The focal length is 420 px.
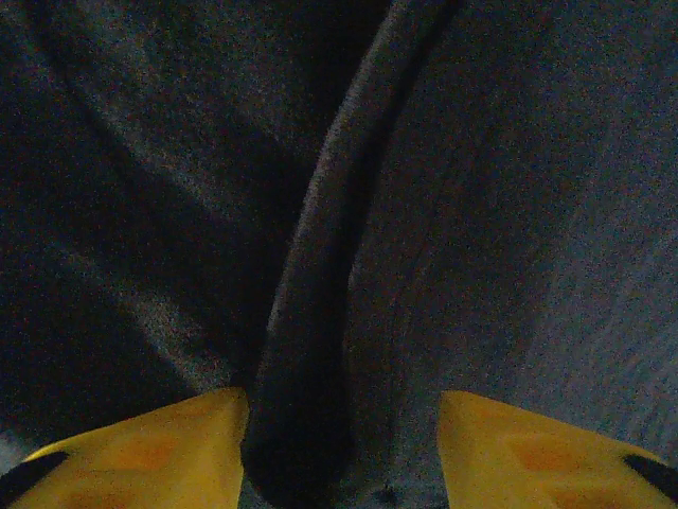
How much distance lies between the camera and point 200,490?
6.5 cm

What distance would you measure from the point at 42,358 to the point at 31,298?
13mm

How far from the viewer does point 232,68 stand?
7.2cm

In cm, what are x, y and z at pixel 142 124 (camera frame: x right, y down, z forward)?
(-3.3, -2.2, 7.0)

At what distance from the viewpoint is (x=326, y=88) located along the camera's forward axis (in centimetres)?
8.1

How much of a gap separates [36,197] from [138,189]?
16 mm

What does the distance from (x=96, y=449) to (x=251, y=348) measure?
3.7cm

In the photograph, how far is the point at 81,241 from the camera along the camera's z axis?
0.247ft

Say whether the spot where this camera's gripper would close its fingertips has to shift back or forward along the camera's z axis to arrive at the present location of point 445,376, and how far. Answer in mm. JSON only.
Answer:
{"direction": "forward", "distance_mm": 27}

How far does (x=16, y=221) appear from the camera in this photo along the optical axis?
0.07 metres

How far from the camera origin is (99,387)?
87mm

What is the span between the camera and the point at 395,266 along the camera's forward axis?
0.312ft

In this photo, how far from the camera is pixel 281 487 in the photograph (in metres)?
0.10

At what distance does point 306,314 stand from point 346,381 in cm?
2.2

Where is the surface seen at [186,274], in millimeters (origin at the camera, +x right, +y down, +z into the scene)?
(-30, 3, 85)

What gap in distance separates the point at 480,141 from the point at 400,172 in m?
0.02

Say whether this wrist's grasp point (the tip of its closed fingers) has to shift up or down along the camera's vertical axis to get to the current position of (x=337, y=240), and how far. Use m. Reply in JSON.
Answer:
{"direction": "up", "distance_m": 0.038}

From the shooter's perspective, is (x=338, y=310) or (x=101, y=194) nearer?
(x=101, y=194)

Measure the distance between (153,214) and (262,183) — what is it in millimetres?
21

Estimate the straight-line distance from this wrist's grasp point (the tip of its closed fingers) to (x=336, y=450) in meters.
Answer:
0.02

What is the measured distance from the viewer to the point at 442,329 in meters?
0.11

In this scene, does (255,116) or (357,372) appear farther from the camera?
(357,372)

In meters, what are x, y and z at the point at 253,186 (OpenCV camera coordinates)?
(-0.017, -0.014, 0.083)

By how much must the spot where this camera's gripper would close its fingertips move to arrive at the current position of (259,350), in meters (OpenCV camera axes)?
(-0.019, -0.013, 0.002)
